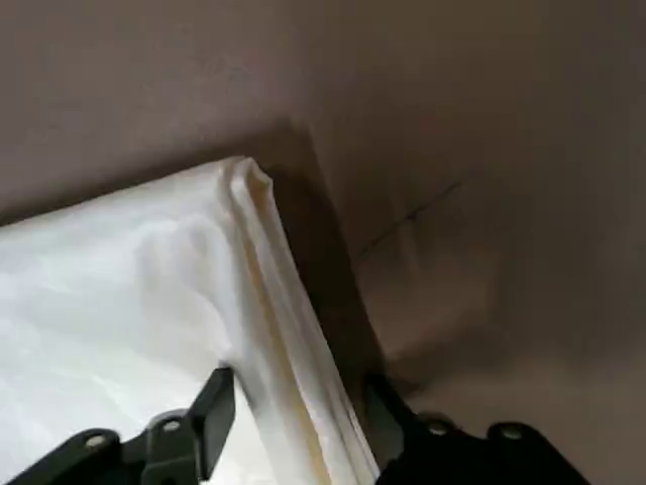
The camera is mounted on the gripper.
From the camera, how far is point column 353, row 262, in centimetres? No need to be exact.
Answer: 12
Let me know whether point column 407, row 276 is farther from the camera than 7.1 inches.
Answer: no
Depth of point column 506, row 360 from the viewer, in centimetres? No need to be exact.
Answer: 12
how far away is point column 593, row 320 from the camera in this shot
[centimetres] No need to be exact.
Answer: 11
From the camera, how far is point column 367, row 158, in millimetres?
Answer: 102
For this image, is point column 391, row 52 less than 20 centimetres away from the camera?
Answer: yes
